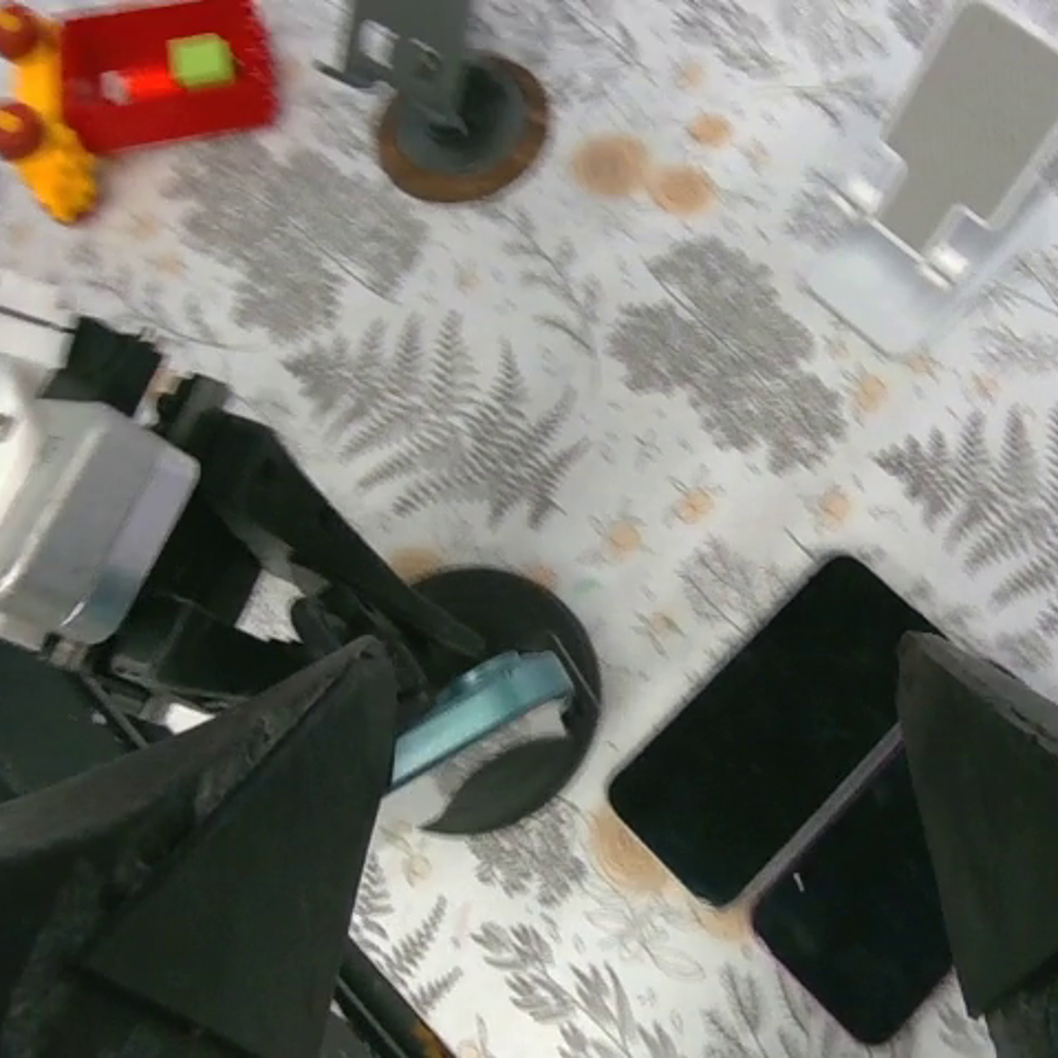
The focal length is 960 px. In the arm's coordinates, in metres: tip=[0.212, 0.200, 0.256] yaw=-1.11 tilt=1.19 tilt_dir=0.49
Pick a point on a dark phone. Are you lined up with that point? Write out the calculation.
Dark phone: pixel (721, 787)
Going straight down, the gripper lands at: (701, 773)
Gap right in the picture ~ 0.007 m
Gap up in the picture ~ -0.006 m
Picture right, in the arm's axes = (cos(yaw), sin(yaw)) = (cos(-1.11), sin(-1.11)) = (0.445, -0.896)
Picture up, in the arm's axes = (-sin(yaw), cos(yaw)) = (0.896, 0.445)
Move = gap right * picture right + gap up * picture up = 0.007 * (0.445, -0.896) + (-0.006) * (0.896, 0.445) = (-0.002, -0.009) m
Target = tip + move = (0.212, 0.200) + (-0.002, -0.009) = (0.210, 0.191) m
Length of the move = sqrt((-0.002)**2 + (-0.009)**2) = 0.009 m
Lined up (within 0.02 m)? 0.009 < 0.02, so yes
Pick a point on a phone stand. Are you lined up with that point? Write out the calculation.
Phone stand: pixel (942, 197)
Going straight down, the gripper lands at: (701, 773)
Gap right in the picture ~ 0.106 m
Gap up in the picture ~ 0.224 m
Picture right, in the arm's axes = (cos(yaw), sin(yaw)) = (cos(-1.11), sin(-1.11)) = (0.445, -0.896)
Picture up, in the arm's axes = (-sin(yaw), cos(yaw)) = (0.896, 0.445)
Move = gap right * picture right + gap up * picture up = 0.106 * (0.445, -0.896) + 0.224 * (0.896, 0.445) = (0.248, 0.005) m
Target = tip + move = (0.212, 0.200) + (0.248, 0.005) = (0.460, 0.205) m
Length of the move = sqrt(0.248**2 + 0.005**2) = 0.248 m
Lined up (within 0.02 m)? 0.248 >= 0.02, so no
